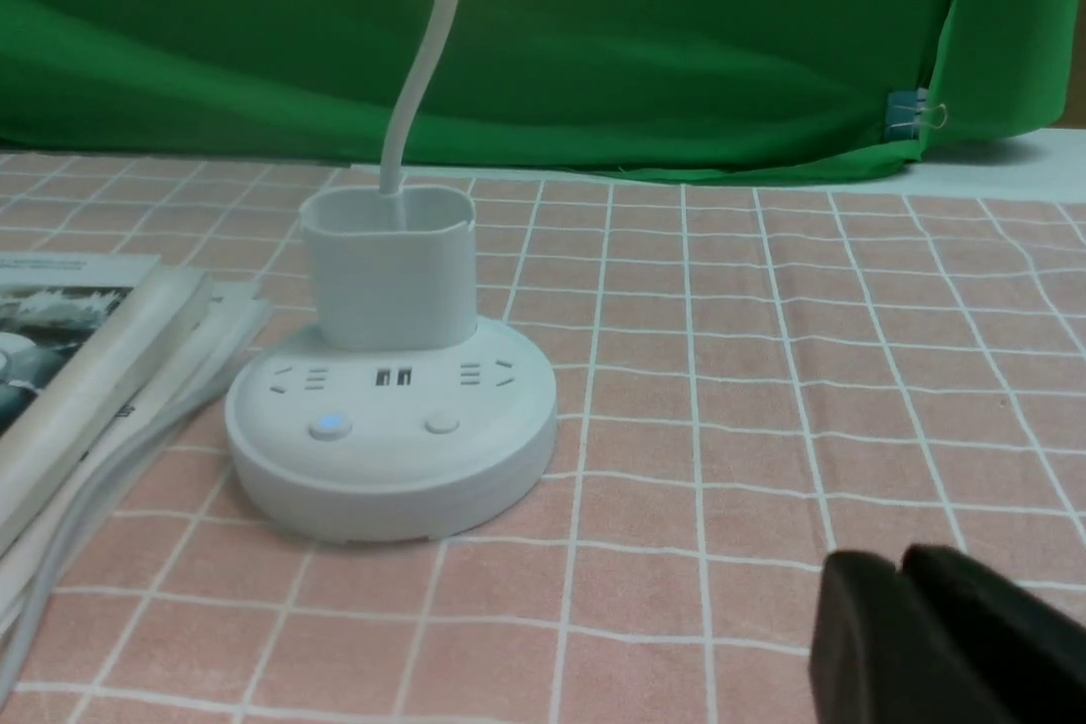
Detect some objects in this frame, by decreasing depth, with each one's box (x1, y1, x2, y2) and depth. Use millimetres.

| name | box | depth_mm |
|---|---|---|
| white plastic cup | [301, 186, 478, 352] | 371 |
| white cable | [379, 0, 458, 197] | 350 |
| white round plastic device | [224, 318, 557, 543] | 340 |

